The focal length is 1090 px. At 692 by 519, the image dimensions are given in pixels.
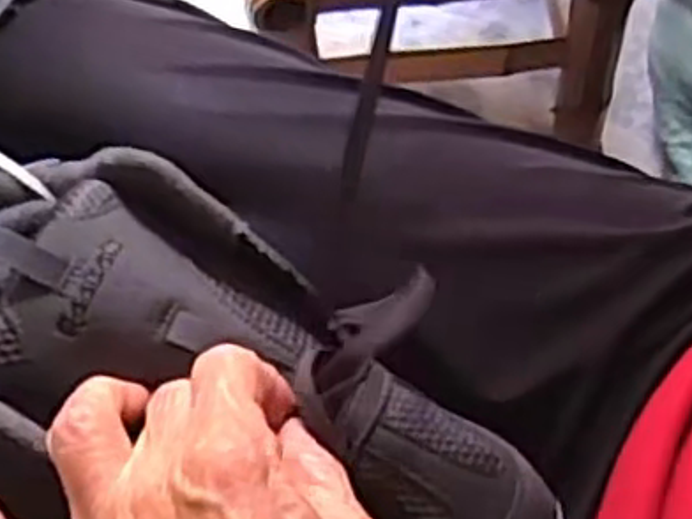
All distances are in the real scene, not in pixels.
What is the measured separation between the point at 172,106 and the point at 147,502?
180mm

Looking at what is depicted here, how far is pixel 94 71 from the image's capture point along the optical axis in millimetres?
438

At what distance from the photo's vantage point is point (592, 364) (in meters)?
0.388

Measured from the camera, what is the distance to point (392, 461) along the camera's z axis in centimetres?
37.0

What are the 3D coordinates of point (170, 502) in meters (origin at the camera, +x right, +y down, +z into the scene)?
(-0.046, 0.064, 0.296)

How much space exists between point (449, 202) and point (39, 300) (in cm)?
15.1

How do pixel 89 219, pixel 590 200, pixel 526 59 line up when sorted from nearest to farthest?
1. pixel 89 219
2. pixel 590 200
3. pixel 526 59

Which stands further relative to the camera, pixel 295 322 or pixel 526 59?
pixel 526 59

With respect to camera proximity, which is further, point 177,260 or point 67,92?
point 67,92

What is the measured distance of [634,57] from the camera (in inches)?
40.56

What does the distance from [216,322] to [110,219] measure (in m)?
0.051

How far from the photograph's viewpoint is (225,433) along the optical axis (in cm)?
30.2

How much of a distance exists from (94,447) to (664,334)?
0.662 feet

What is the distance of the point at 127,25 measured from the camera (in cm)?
45.1

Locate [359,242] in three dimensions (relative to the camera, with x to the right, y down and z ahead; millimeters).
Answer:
(5, -6, 415)

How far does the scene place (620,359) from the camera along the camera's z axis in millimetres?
387

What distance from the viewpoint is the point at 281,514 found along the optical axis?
0.293 meters

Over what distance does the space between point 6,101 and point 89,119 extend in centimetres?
3.0

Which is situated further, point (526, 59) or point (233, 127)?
point (526, 59)

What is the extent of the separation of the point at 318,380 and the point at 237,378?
1.71 inches

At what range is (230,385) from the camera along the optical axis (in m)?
0.318

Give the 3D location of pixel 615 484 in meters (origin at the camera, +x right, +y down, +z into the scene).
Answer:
(0.085, 0.071, 0.336)

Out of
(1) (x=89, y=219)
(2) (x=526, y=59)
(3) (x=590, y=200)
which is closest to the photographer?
(1) (x=89, y=219)
